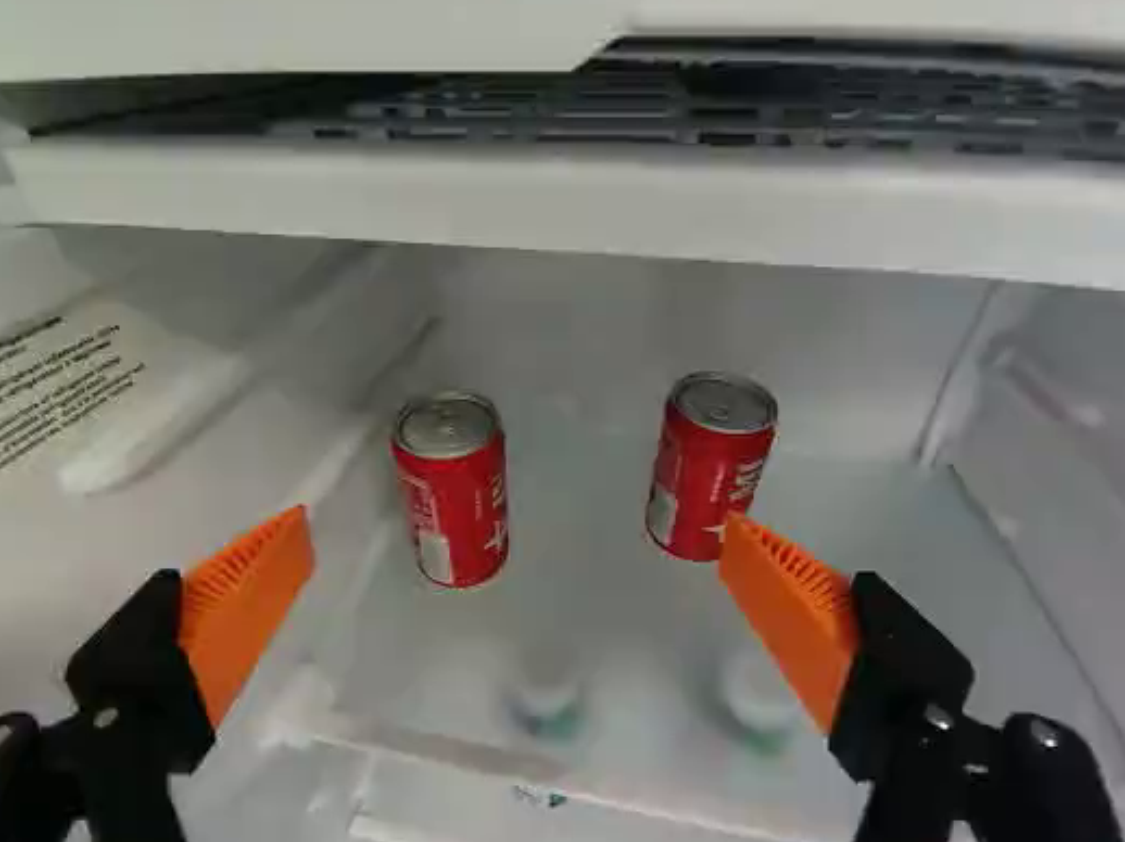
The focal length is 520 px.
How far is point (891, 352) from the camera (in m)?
0.366
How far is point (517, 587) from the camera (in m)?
0.332
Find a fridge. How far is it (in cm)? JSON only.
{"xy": [220, 163], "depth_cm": 9.8}
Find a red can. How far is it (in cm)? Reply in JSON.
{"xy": [722, 417], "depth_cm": 26.6}
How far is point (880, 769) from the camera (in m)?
0.095
